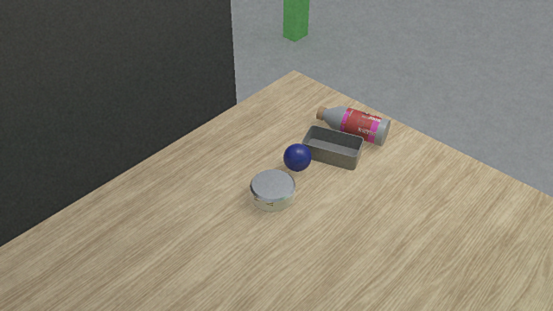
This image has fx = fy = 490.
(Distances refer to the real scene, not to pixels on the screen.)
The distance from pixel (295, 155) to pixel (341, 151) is 128 mm.
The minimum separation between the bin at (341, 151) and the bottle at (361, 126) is 15 mm.
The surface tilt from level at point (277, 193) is 1 deg.
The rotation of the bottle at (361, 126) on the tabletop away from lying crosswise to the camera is 28 deg.
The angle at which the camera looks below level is 42 deg.
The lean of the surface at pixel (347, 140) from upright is 0 deg.
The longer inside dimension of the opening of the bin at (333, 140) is 113 mm.
